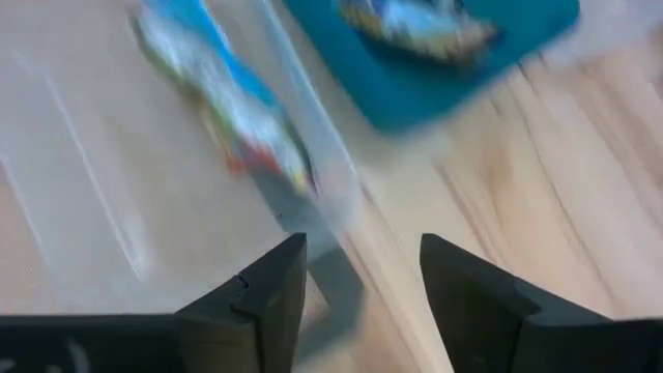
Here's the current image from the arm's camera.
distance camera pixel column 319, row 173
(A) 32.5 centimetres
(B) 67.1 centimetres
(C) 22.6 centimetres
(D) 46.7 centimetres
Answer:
(C)
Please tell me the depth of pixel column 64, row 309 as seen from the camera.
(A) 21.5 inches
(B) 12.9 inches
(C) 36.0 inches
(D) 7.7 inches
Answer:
(D)
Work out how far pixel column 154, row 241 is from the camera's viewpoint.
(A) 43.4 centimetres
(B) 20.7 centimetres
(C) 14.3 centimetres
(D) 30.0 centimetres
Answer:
(B)
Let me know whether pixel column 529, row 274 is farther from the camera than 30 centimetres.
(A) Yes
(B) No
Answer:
(B)
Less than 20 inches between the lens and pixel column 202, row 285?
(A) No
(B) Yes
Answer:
(B)
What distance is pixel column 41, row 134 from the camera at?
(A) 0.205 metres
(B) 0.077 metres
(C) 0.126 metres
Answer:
(A)
